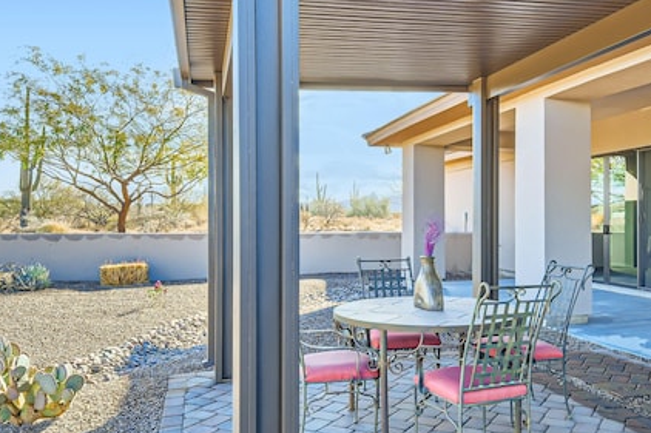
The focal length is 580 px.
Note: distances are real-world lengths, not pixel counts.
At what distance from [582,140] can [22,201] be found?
1381 cm

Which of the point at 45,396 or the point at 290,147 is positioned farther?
the point at 45,396

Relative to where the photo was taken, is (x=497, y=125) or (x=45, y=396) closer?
(x=45, y=396)

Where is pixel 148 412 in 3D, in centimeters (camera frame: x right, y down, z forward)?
(-123, 138, 426)

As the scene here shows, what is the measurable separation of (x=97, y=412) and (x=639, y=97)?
6.73 m

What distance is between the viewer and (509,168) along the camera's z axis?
12215 mm

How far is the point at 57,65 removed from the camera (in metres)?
14.5

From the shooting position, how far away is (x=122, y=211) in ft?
48.4

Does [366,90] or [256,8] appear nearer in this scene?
[256,8]

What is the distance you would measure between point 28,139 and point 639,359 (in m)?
13.6

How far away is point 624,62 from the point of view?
523 centimetres

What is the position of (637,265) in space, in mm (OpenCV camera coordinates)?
(4738, 754, 8286)

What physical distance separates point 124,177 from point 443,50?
11588 millimetres

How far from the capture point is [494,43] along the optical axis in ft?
14.6

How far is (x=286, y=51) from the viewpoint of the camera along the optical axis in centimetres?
203

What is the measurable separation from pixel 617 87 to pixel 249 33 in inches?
211

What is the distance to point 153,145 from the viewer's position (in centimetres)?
1467

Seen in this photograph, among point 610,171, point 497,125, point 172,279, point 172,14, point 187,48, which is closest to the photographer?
point 172,14

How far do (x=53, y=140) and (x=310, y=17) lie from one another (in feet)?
39.1

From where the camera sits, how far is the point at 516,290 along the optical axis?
313 cm

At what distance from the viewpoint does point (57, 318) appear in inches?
321

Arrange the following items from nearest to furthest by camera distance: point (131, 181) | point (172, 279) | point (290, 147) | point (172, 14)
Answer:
point (290, 147) → point (172, 14) → point (172, 279) → point (131, 181)

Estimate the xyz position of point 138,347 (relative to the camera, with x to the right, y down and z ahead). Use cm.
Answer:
(-206, 145, 672)
